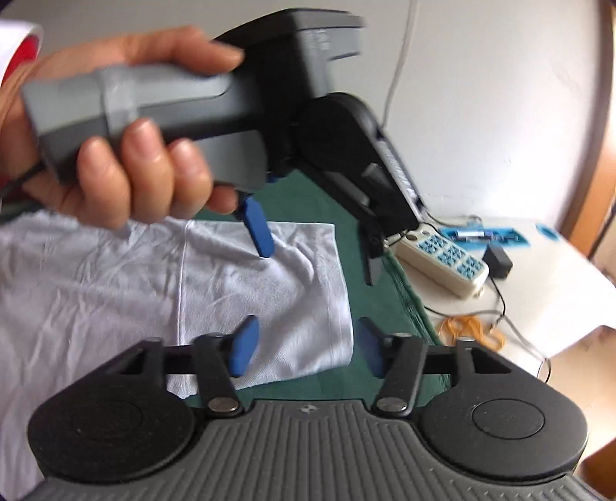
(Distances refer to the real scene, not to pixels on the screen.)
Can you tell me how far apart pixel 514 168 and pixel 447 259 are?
42.9 centimetres

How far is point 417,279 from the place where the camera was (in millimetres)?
406

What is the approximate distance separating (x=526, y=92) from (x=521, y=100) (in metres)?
0.029

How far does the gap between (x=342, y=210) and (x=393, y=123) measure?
27.5 cm

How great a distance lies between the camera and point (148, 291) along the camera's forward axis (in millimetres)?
220

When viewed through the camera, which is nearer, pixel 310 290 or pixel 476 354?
pixel 476 354

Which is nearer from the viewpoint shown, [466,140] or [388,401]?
[388,401]

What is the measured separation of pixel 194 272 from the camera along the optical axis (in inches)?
9.58

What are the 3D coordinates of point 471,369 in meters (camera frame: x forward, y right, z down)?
(0.066, 0.045, 0.032)

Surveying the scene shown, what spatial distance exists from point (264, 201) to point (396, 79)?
13.85 inches

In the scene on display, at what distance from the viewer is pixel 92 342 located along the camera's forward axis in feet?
0.556

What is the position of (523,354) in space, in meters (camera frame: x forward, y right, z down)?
(0.308, 0.303, 0.140)

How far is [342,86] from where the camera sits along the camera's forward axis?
44.5 centimetres

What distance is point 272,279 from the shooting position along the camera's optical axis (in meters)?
0.242

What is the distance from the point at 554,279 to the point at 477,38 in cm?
54.4

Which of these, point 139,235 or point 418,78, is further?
point 418,78

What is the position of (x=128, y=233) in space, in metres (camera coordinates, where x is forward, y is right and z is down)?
(0.283, -0.215, -0.028)

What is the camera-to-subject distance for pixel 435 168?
1.848ft

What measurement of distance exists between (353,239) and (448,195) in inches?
16.86

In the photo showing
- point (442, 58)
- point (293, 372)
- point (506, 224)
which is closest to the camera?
point (293, 372)

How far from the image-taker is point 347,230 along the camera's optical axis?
317 mm

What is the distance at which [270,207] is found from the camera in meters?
0.349

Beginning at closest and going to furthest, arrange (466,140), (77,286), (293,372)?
1. (293,372)
2. (77,286)
3. (466,140)
